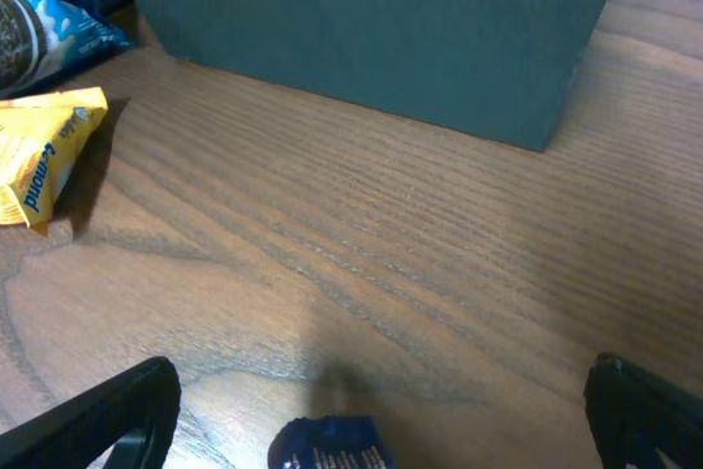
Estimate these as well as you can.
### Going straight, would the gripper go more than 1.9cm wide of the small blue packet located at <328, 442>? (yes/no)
Yes

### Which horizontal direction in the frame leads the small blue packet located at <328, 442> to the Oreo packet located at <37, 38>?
left

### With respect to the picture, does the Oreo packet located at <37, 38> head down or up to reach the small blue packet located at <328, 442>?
down

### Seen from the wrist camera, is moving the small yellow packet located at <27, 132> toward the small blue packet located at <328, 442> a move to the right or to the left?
right

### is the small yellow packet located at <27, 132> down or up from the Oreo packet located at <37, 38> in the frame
down

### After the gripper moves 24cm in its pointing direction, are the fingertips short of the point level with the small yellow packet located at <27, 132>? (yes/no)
No

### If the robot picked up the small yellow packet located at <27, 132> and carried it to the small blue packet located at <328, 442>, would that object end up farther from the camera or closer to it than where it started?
closer

